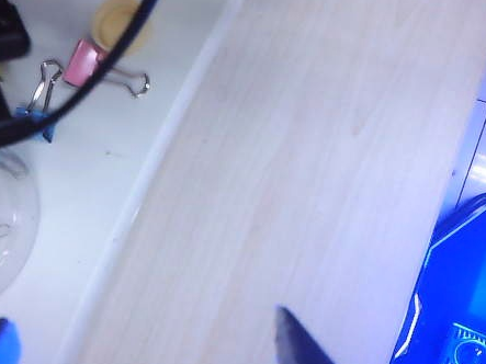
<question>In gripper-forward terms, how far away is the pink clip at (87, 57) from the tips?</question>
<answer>8.1 inches</answer>
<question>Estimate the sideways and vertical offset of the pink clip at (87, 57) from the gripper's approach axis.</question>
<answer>Left by 2.1 inches, then down by 0.9 inches</answer>
